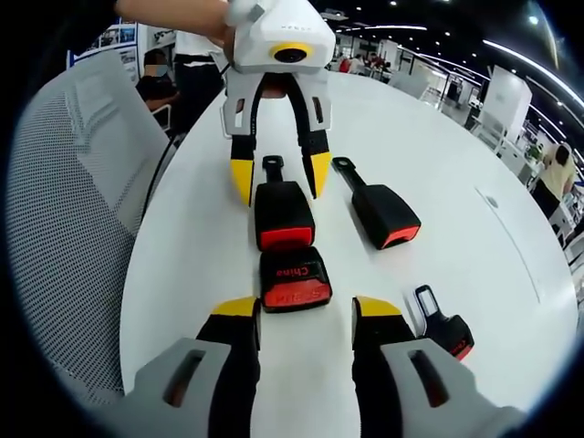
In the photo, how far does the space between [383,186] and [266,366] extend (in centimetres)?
21.6

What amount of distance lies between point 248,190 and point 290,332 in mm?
130

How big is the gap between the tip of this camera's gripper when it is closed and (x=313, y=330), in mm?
26

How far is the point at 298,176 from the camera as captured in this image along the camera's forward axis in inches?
9.98

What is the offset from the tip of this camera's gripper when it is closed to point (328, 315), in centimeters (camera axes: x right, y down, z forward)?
(1.8, 1.6, 1.4)

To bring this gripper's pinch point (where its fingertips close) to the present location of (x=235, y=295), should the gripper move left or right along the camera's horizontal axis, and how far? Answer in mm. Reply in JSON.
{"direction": "left", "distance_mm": 57}

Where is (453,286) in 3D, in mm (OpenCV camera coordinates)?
(170, 76, 156)

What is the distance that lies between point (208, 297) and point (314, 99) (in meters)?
0.20

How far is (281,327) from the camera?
0.13m

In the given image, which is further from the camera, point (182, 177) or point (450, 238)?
point (182, 177)

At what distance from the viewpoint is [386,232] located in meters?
0.16

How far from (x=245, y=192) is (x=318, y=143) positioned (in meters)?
0.09

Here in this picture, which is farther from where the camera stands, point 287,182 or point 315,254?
point 287,182

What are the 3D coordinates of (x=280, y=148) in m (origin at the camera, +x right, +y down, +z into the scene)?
(-0.032, -0.115, 0.305)

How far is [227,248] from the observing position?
0.571 ft

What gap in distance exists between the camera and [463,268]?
17.1cm

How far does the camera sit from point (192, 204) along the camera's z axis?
0.682ft

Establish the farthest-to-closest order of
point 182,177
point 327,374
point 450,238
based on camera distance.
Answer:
point 182,177 > point 450,238 > point 327,374

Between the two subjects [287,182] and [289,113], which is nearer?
[287,182]

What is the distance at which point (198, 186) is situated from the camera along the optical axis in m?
0.23

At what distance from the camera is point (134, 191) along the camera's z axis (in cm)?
22.1

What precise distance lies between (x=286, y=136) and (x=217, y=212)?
20.8 centimetres

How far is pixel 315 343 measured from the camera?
12.4 centimetres

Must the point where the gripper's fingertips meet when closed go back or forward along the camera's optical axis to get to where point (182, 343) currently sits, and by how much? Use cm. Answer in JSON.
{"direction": "back", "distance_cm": 7.4}

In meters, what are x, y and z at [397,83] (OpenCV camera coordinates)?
(0.799, -1.106, 1.165)

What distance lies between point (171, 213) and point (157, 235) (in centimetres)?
3.5

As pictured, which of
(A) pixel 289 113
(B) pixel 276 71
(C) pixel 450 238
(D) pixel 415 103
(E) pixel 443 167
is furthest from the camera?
(D) pixel 415 103
